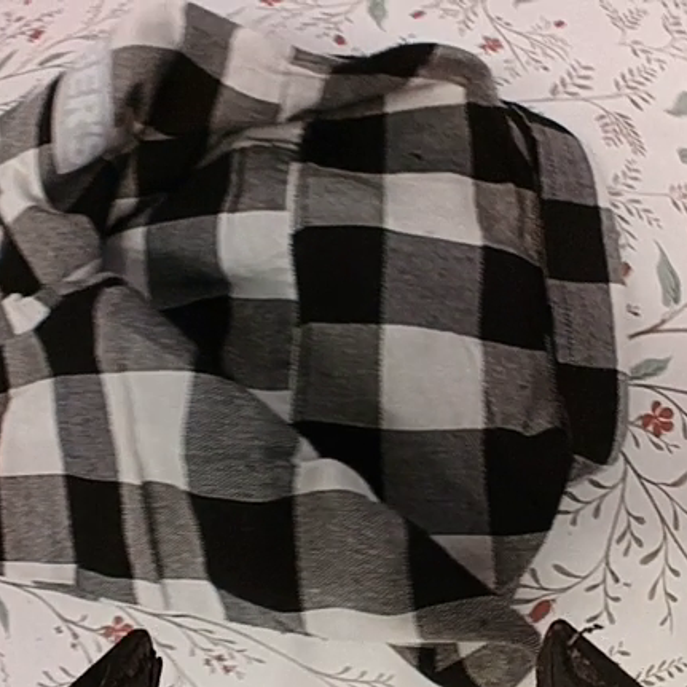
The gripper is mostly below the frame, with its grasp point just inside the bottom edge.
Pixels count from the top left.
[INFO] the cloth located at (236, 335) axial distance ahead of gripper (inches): 6.0
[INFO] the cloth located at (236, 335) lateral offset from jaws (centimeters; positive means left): 4.5
